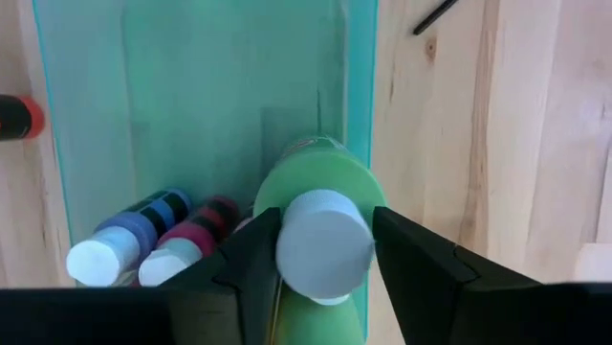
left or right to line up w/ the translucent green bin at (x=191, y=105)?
left

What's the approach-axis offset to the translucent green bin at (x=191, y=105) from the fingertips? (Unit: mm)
145

